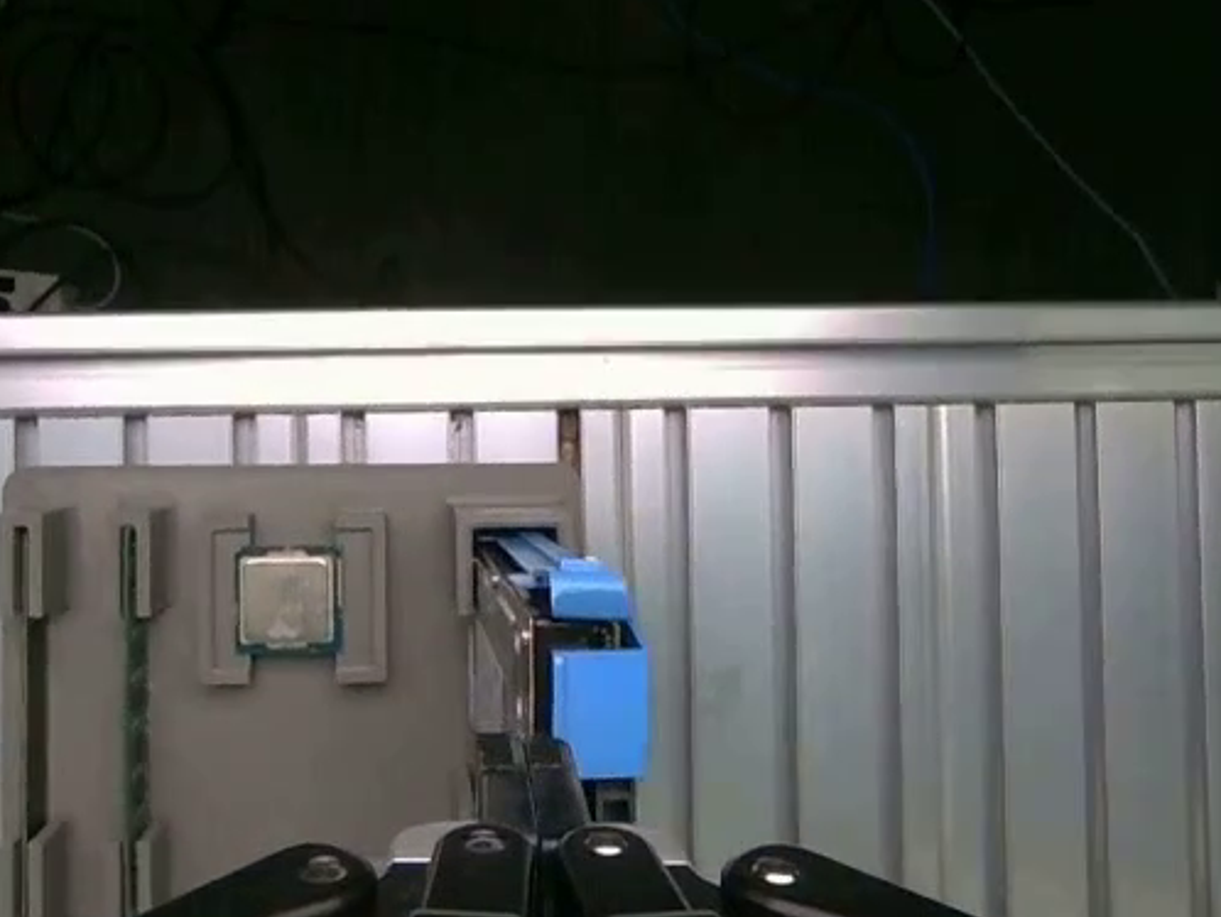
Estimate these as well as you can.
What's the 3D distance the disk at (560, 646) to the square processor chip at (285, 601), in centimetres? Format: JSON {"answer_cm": 15.6}
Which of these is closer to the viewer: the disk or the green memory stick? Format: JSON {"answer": "disk"}
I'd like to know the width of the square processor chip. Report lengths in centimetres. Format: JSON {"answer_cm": 3.5}
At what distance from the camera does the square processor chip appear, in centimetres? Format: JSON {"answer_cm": 33.3}
